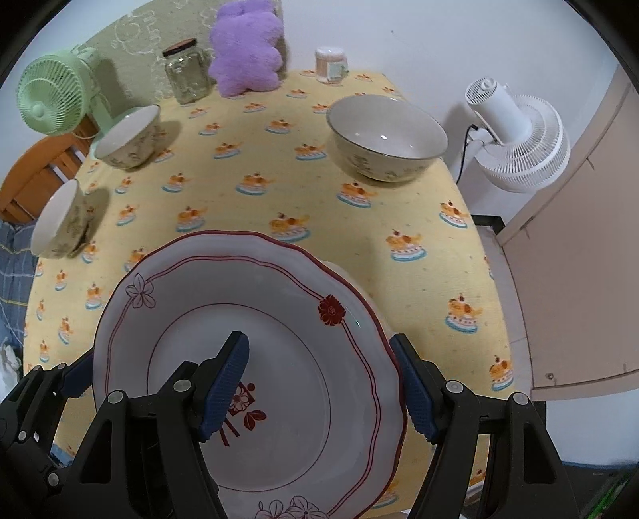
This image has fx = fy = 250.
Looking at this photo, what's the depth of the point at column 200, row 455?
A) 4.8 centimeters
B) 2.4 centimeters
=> A
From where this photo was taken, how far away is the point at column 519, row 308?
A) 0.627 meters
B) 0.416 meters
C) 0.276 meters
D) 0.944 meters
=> D
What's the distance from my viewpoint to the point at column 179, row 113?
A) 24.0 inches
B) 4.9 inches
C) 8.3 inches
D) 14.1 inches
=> D
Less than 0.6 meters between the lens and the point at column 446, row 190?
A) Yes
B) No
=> A
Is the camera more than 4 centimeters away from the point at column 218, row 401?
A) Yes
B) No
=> A
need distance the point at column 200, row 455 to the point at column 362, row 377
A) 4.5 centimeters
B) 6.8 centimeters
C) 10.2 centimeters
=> B
